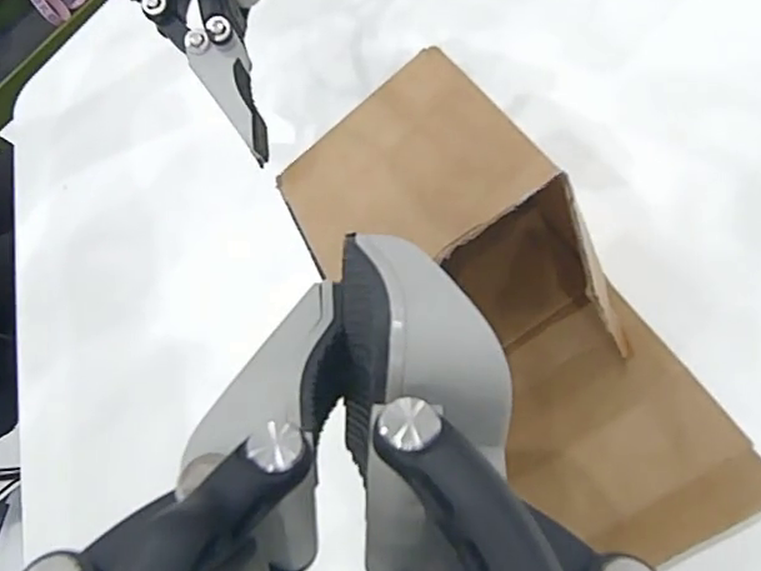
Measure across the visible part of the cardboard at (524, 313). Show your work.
True size ≈ 19.7 cm
Edges: (348, 115), (719, 533)
Size in pixels = √((719 − 348)² + (533 − 115)²) = 559 px
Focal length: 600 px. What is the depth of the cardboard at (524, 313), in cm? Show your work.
Distance from the camera = focal length × true size ÷ size in pixels = 600 × 19.7 ÷ 559 = 21.1 cm
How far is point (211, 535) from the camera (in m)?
0.074
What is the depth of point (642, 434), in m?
0.210
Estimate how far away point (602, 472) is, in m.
0.211
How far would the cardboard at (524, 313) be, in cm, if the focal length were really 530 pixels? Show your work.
Distance from the camera = focal length × true size ÷ size in pixels = 530 × 19.7 ÷ 559 = 18.7 cm
